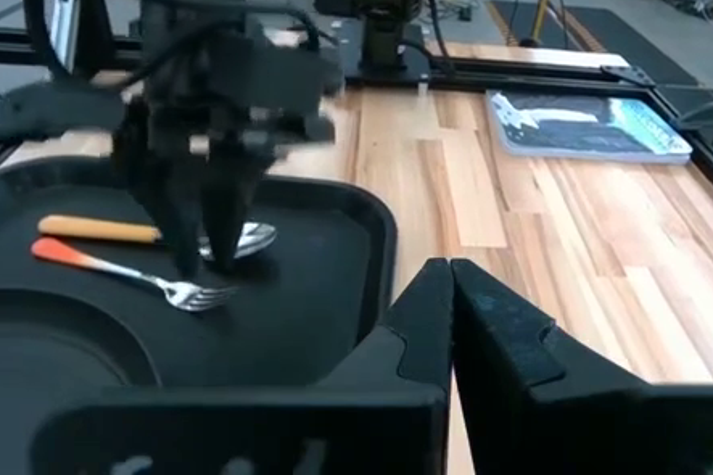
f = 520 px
You point straight at the fork @ (189, 297) after moving 163 millimeters to the left and 146 millimeters down.
The TCP must translate sideways to align with the yellow-orange handle, by 277 millimeters to the left.
From the look of it, the fork @ (189, 297) is 369 millimeters from the camera.
Ignoring sideways offset, the yellow-orange handle is ahead of the fingertips along the gripper's pointing direction by 272 millimeters.
